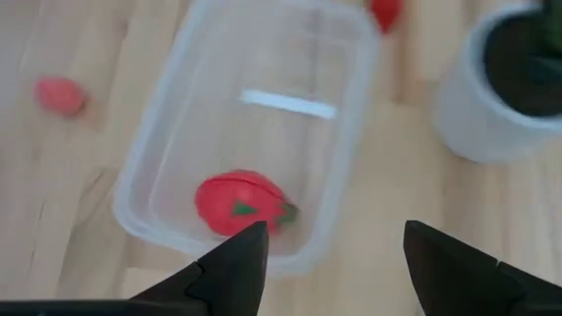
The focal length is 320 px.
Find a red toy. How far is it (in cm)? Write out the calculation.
Position in the image: (238, 199)
Opposite edges: (196, 205), (286, 199)
Span in pixels = √((286 - 196)² + (205 - 199)²) = 90 px
True span ≈ 6.4 cm
Distance = focal length × true span / span in pixels = 320 × 6.4 / 90 = 22.8 cm
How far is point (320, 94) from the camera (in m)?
0.28
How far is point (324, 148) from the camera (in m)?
0.27
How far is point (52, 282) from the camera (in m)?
0.24
